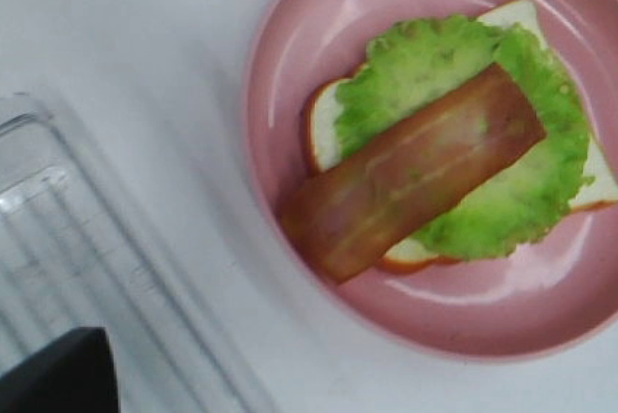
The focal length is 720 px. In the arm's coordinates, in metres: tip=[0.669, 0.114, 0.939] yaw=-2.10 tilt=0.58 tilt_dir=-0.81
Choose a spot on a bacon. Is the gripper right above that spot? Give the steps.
Bacon: at (353, 210)
Going straight down, the gripper lands at: (276, 338)
Error right in the image ≈ 0.027 m
Error up in the image ≈ 0.053 m
Image right, in the arm's axes = (cos(yaw), sin(yaw)) = (cos(-2.10), sin(-2.10)) = (-0.505, -0.863)
Image up, in the arm's axes = (-sin(yaw), cos(yaw)) = (0.863, -0.505)
Move = error right × image right + error up × image up = 0.027 × (-0.505, -0.863) + 0.053 × (0.863, -0.505) = (0.032, -0.050) m
Target = tip + move = (0.669, 0.114) + (0.032, -0.050) = (0.701, 0.064) m
Distance to move = √(0.032² + (-0.050)²) = 0.059 m
Lined up (within 0.02 m)? 0.059 ≥ 0.02, so no
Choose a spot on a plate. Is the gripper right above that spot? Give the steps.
Plate: at (535, 301)
Going straight down, the gripper lands at: (276, 338)
Error right in the image ≈ 0.119 m
Error up in the image ≈ 0.019 m
Image right, in the arm's axes = (cos(yaw), sin(yaw)) = (cos(-2.10), sin(-2.10)) = (-0.505, -0.863)
Image up, in the arm's axes = (-sin(yaw), cos(yaw)) = (0.863, -0.505)
Move = error right × image right + error up × image up = 0.119 × (-0.505, -0.863) + 0.019 × (0.863, -0.505) = (-0.044, -0.112) m
Target = tip + move = (0.669, 0.114) + (-0.044, -0.112) = (0.625, 0.002) m
Distance to move = √((-0.044)² + (-0.112)²) = 0.120 m
Lined up (within 0.02 m)? 0.120 ≥ 0.02, so no
